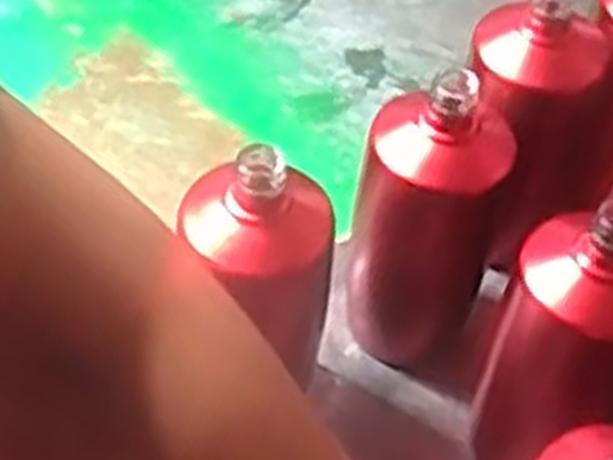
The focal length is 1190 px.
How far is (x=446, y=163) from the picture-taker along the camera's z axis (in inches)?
24.90

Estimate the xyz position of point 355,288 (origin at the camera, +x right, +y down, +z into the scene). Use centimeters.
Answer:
(3.1, 3.7, 76.3)

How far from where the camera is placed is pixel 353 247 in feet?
2.48

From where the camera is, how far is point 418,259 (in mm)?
768

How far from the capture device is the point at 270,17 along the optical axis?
1.77 metres

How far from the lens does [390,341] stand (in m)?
0.79

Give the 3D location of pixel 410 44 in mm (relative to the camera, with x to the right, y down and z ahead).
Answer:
(151, -270, 1727)

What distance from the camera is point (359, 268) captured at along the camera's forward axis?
2.492 ft

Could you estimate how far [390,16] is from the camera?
179.6cm

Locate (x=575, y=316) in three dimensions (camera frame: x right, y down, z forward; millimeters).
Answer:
(132, 43, 592)

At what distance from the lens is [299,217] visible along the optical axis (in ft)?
2.00

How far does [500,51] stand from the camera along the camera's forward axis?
707 mm

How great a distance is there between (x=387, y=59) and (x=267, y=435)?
4.590 feet
